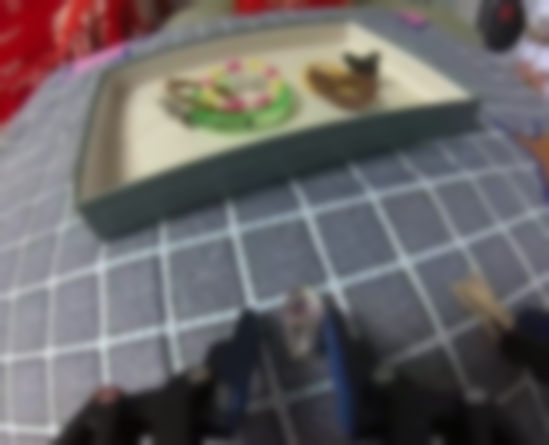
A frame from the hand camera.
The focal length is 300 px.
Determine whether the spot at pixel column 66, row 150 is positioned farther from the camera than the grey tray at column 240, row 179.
yes
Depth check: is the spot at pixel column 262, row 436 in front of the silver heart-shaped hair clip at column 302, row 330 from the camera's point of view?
yes
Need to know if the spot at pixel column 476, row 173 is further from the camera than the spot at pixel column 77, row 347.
yes
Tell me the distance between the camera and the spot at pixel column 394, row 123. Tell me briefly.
Looks like 17.0 centimeters.
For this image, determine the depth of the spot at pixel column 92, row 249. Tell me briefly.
Maybe 15.3 centimeters.
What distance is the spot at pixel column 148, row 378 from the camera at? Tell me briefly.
I'd estimate 11.1 centimeters.
